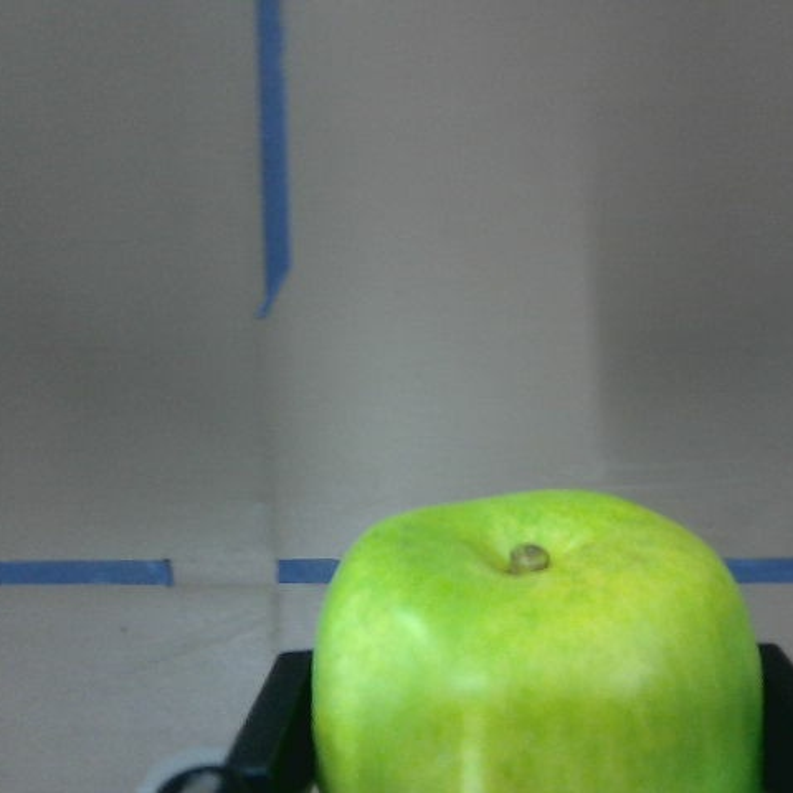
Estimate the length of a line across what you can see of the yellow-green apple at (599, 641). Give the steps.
Actual size ~ 8.3 cm
Edges: (316, 641), (754, 641)
Apparent size = 754 - 316 = 438 px
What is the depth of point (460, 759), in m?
0.125
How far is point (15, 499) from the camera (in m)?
0.305
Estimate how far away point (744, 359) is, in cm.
27.7
